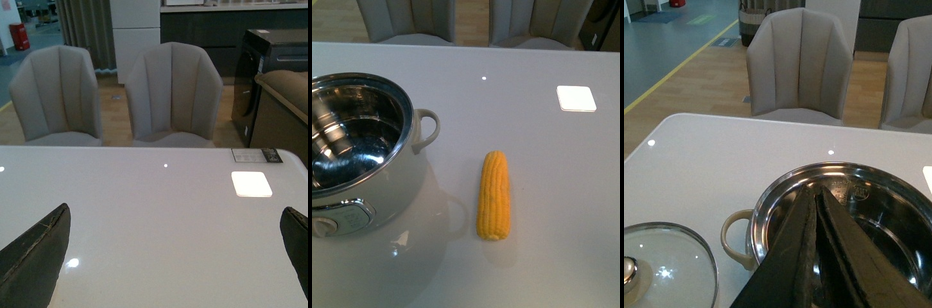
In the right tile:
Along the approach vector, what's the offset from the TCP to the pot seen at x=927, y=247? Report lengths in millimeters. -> 173
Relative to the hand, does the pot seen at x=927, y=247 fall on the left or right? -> right
